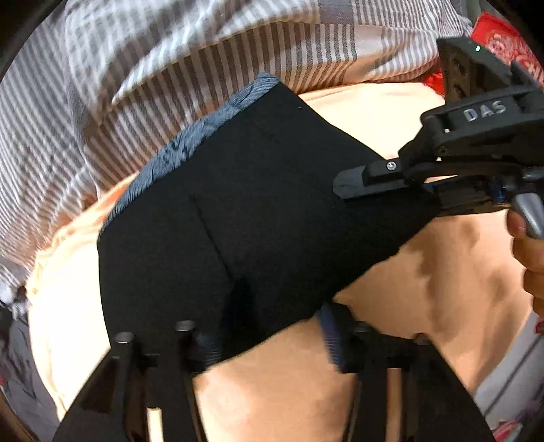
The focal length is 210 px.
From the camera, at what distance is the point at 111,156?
213mm

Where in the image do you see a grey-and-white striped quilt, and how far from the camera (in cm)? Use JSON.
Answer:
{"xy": [143, 85], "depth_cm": 15.9}

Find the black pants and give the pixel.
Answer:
(265, 218)

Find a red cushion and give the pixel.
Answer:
(500,37)

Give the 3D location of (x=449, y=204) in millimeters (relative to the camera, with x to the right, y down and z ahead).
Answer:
(132, -18, 111)

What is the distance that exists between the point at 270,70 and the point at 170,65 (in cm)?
12.4

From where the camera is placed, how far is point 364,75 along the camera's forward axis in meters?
0.24

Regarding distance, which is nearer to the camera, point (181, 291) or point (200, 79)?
point (181, 291)

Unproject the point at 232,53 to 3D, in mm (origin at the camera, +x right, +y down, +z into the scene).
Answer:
(-46, -198, 168)

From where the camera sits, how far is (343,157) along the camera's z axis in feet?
0.51

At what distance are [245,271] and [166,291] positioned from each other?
0.07m

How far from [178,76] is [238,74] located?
0.238ft

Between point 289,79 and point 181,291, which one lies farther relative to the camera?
point 289,79

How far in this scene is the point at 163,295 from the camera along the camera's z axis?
0.437ft

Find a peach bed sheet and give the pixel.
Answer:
[425, 279]

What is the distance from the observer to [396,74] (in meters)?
0.24

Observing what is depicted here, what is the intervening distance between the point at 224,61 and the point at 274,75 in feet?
0.21

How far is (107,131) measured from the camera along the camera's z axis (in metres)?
0.18

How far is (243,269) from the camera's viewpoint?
0.14 meters

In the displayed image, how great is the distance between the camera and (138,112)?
0.613 ft
